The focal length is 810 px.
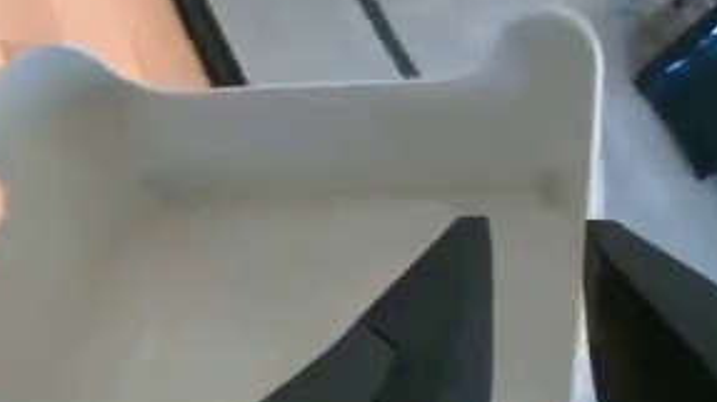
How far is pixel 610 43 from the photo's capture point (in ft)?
8.18

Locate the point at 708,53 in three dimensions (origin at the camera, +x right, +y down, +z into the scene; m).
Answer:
(1.023, -0.429, 2.251)

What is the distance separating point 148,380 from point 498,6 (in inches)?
87.09

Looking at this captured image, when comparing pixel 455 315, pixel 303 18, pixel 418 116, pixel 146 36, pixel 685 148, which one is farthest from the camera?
pixel 685 148

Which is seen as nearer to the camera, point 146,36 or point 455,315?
point 455,315

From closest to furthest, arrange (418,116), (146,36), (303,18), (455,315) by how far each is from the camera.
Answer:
(455,315) < (418,116) < (146,36) < (303,18)

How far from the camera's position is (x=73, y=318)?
0.28 m

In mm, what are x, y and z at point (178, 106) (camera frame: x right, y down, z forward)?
(-60, -33, 282)

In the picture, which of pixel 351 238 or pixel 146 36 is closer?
pixel 351 238

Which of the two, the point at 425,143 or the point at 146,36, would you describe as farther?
the point at 146,36

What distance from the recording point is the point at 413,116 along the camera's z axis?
0.25m

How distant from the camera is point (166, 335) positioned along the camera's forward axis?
26.8 cm

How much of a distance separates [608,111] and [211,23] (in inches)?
70.08

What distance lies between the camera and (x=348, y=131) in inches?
10.40

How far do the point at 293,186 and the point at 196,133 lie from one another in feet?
0.12

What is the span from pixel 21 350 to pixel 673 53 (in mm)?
2366

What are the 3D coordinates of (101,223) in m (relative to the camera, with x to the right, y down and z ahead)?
(-0.088, 0.007, 0.294)

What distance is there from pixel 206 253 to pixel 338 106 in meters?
0.07

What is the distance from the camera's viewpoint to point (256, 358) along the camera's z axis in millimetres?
249

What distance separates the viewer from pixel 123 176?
0.30m

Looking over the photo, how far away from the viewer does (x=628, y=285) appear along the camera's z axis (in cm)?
8.4

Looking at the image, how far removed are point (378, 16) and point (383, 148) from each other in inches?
71.90

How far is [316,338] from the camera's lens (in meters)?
0.25
